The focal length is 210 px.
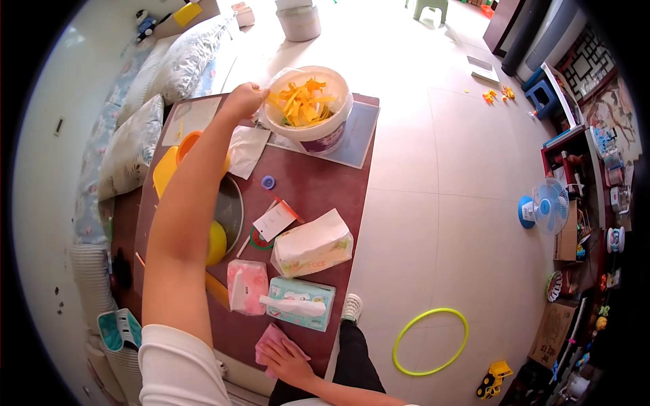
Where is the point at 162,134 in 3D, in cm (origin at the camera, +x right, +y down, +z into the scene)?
(-64.9, -27.7, 57.3)

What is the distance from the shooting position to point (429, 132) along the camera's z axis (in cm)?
115.2

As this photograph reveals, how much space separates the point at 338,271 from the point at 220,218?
32.6 centimetres

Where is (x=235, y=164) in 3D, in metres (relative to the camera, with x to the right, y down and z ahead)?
(-0.247, -0.108, 0.492)

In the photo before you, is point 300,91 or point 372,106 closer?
point 300,91

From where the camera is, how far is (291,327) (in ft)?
1.397

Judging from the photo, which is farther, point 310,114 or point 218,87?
point 218,87

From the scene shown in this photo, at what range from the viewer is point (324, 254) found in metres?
0.402

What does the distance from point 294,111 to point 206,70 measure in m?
1.321

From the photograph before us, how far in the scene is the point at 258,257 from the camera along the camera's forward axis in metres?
0.459

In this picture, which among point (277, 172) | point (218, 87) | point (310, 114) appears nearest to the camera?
point (310, 114)

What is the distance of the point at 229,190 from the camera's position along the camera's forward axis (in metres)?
0.491

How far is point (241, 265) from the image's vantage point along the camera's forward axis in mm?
419

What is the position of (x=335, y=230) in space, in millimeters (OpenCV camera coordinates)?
(9, 45, 384)

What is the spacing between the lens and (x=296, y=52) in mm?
1198

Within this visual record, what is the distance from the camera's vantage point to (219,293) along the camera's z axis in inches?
18.22

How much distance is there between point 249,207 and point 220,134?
0.887 feet

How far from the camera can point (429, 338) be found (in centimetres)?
100.0

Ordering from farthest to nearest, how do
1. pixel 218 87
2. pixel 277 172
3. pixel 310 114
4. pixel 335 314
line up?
pixel 218 87 > pixel 277 172 > pixel 335 314 > pixel 310 114

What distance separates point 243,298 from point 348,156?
1.329 feet

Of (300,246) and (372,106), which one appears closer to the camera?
(300,246)

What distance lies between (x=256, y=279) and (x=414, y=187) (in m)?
0.991

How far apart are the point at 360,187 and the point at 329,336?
0.352 meters
